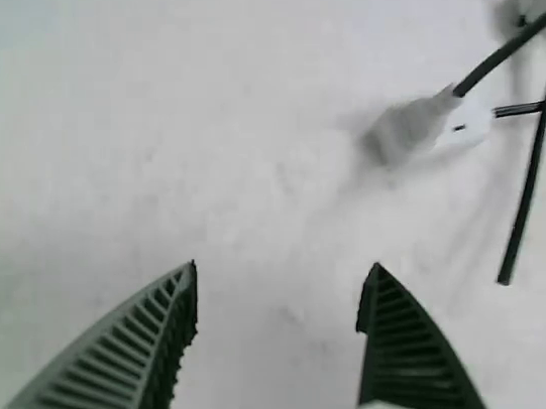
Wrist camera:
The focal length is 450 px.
If you measured the white plug @ (441, 123) with a tape, what would you get along its longest side (centimetres)? Leave out the unit. -> 5.6
